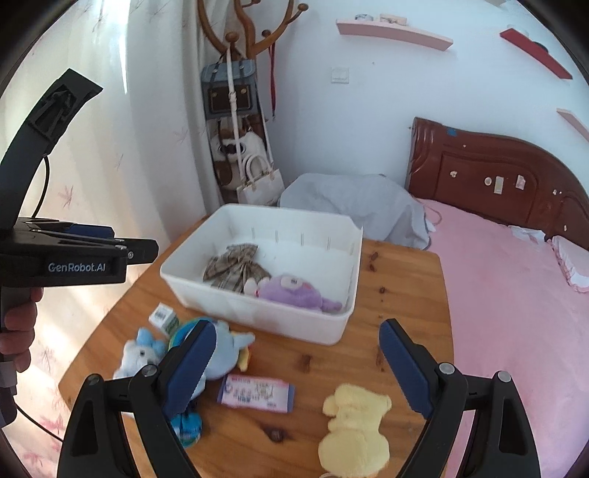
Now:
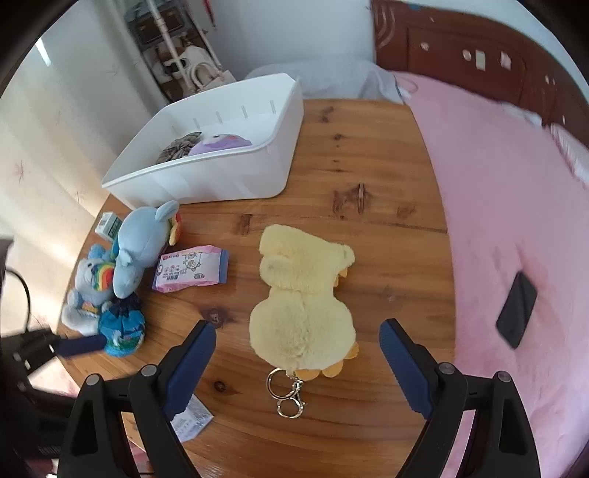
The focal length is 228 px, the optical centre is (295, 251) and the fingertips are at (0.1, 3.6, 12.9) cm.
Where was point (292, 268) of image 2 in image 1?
[359, 416]
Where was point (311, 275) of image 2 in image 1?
[369, 421]
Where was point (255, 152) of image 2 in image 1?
[334, 321]
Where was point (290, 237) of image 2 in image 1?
[359, 394]
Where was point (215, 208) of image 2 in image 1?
[276, 340]
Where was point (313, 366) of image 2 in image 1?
[363, 474]
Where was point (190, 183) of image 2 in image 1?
[261, 316]
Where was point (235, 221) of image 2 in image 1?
[296, 358]
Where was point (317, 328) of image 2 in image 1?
[372, 454]
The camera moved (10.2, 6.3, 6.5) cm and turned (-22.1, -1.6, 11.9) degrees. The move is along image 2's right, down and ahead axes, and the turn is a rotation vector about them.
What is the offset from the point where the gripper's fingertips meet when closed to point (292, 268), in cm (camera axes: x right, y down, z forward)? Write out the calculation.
Match in image 1: (359, 416)
Lens distortion: too large to triangulate
Estimated depth ≈ 16.6 cm
Right of the camera = (x - centre x) · depth / focal length = (292 - 295) · 16.6 / 228 = -0.2 cm
Down from the camera = (y - centre y) · depth / focal length = (268 - 251) · 16.6 / 228 = 1.2 cm
From the fingertips = (right, down, depth) - fingertips = (-0.2, 1.2, 16.6) - (0.1, 3.6, 12.9) = (-0.3, -2.4, 3.7) cm
Between the fingers? no
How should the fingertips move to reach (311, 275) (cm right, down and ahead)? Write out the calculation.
Match in image 1: (369, 421)
Lens distortion: too large to triangulate
Estimated depth ≈ 16.5 cm
Right of the camera = (x - centre x) · depth / focal length = (311 - 295) · 16.5 / 228 = 1.2 cm
Down from the camera = (y - centre y) · depth / focal length = (275 - 251) · 16.5 / 228 = 1.7 cm
From the fingertips = (right, down, depth) - fingertips = (1.2, 1.7, 16.5) - (0.1, 3.6, 12.9) = (1.1, -1.9, 3.6) cm
Between the fingers? no
